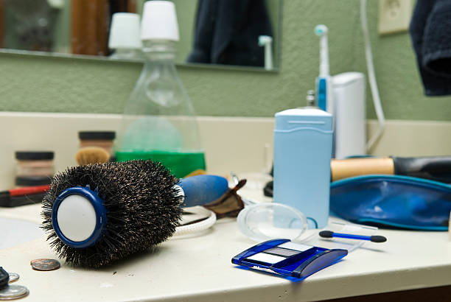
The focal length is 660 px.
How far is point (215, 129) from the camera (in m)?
1.030
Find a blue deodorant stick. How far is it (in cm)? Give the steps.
Position in the image: (303, 163)
Edges: (301, 108), (309, 226)
Apparent size = √((309 - 301)² + (226 - 108)²) = 118 px
Real size ≈ 11.8 cm
Distance from the camera = focal length · real size / apparent size = 660 · 11.8 / 118 = 66.0 cm
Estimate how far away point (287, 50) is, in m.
1.118
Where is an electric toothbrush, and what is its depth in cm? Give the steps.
Position in the image: (323, 73)
Edges: (321, 24), (326, 110)
Apparent size = √((326 - 321)² + (110 - 24)²) = 86 px
Real size ≈ 13.0 cm
Distance from the camera = focal length · real size / apparent size = 660 · 13.0 / 86 = 99.8 cm
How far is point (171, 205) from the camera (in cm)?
57.2
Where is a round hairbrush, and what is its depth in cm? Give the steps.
Position in the image: (119, 209)
Edges: (42, 227), (226, 183)
Apparent size = √((226 - 42)² + (227 - 183)²) = 189 px
Real size ≈ 15.1 cm
Distance from the camera = focal length · real size / apparent size = 660 · 15.1 / 189 = 52.7 cm
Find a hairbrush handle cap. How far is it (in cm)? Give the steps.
Position in the image: (79, 216)
Edges: (76, 186), (81, 247)
Apparent size = √((81 - 76)² + (247 - 186)²) = 61 px
Real size ≈ 4.8 cm
Distance from the camera = focal length · real size / apparent size = 660 · 4.8 / 61 = 51.9 cm
